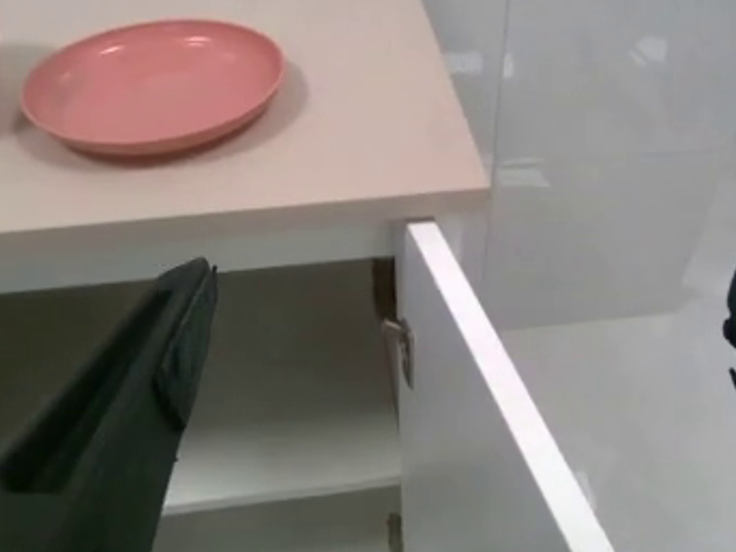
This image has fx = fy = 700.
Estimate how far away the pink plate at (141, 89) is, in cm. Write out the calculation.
Actual size ~ 16.3 cm
Edges: (22, 107), (281, 70)
Size in pixels = sqrt((281 - 22)**2 + (107 - 70)**2) = 262 px
Depth = focal length * actual size / size in pixels = 700 * 16.3 / 262 = 43.5 cm
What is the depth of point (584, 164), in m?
1.118
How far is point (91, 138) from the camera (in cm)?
43.4
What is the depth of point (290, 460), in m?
0.682
